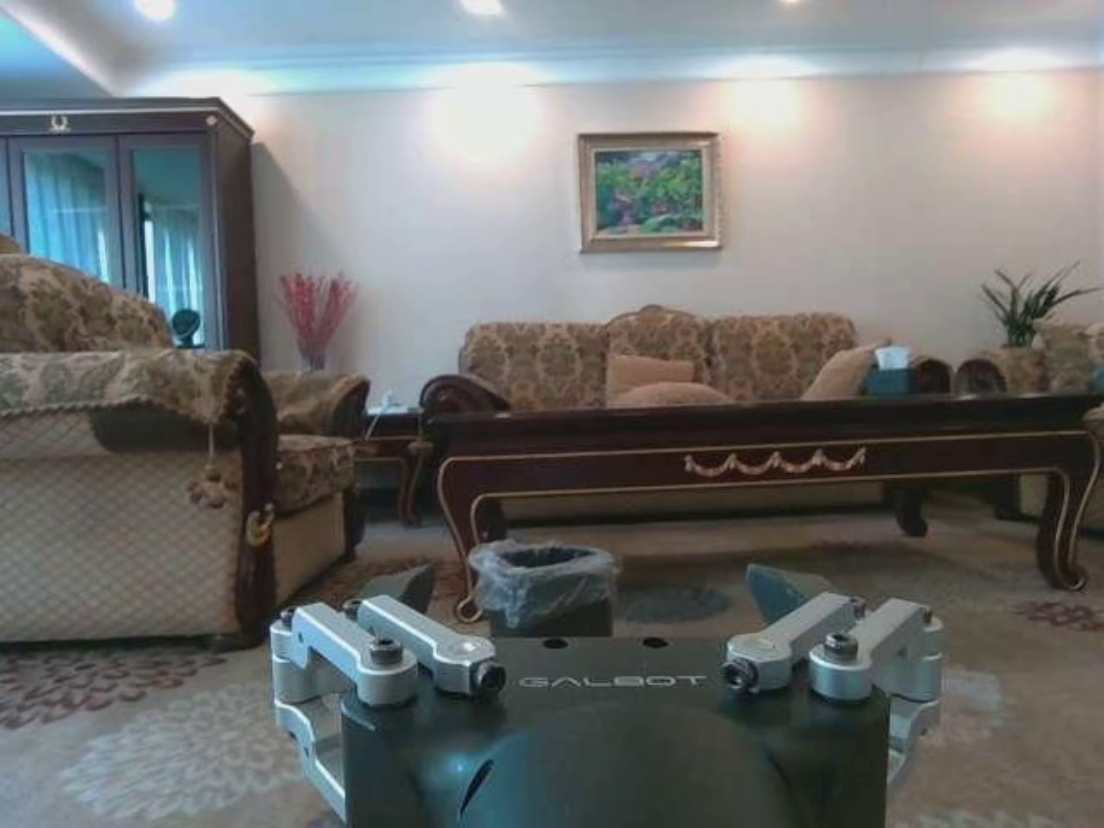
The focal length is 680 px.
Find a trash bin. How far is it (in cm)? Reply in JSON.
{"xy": [544, 585], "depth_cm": 109.4}
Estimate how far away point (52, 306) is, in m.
1.799
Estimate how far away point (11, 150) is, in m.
3.387
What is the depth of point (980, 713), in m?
1.111
